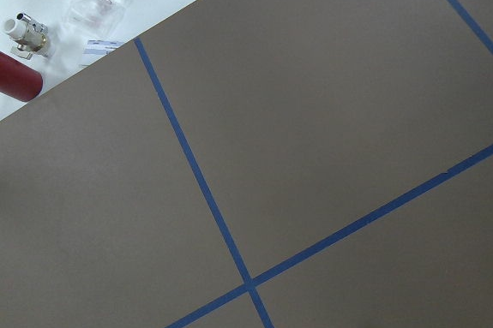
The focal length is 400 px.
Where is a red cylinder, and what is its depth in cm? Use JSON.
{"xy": [21, 82], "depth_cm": 69.7}
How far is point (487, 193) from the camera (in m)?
0.451
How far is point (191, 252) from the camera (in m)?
0.507
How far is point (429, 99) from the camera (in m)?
0.491
